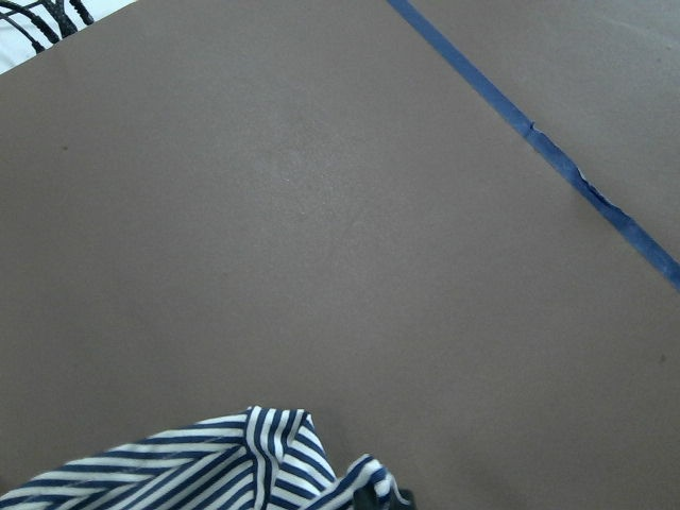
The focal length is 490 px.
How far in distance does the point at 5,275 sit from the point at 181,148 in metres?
0.11

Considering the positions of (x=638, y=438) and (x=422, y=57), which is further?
(x=422, y=57)

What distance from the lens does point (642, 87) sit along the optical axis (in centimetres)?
27.1

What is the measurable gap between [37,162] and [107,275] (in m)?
0.09

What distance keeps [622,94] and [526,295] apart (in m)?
0.13

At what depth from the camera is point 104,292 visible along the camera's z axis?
24.8cm

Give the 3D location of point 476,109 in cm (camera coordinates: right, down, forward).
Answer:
(7.5, -8.0, 27.3)

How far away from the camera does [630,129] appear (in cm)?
26.1

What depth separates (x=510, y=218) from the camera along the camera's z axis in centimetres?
24.7

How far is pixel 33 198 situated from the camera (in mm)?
272

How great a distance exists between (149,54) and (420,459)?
0.913ft

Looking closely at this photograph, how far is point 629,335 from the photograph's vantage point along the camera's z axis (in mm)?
222

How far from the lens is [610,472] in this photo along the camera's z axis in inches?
7.94

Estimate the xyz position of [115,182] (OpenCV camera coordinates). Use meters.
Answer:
(-0.125, -0.039, 0.272)

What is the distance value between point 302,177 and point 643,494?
0.21 meters

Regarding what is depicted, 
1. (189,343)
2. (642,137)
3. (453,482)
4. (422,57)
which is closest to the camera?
(453,482)

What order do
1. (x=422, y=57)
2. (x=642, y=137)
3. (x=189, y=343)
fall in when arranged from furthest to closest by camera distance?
1. (x=422, y=57)
2. (x=642, y=137)
3. (x=189, y=343)

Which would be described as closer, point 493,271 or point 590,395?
point 590,395

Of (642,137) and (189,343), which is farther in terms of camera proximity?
(642,137)

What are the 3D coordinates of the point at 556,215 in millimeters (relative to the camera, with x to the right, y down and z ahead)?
(108, -19, 246)

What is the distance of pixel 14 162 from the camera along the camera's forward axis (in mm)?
283

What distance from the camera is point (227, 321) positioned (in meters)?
0.24

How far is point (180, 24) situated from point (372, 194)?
0.17 metres
